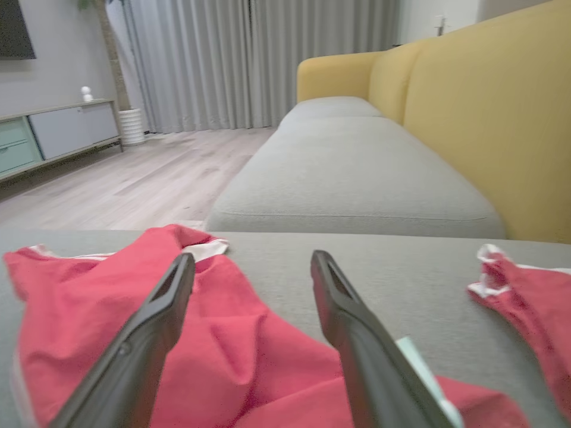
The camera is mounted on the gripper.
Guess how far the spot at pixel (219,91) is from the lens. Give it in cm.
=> 351.5 cm
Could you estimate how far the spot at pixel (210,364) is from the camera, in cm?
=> 15.1 cm
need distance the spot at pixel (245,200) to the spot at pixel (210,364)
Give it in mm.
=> 466 mm
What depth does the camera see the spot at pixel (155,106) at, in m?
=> 3.636 m
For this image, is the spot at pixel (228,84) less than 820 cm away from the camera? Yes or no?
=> yes
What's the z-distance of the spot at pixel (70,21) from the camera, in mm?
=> 2538 mm
